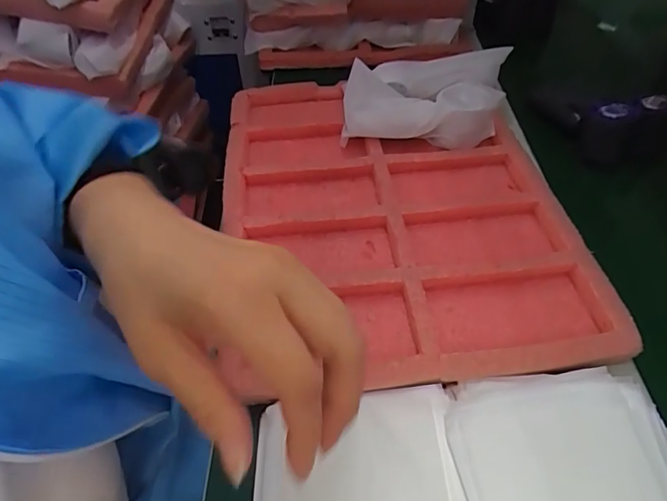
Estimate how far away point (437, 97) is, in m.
0.512
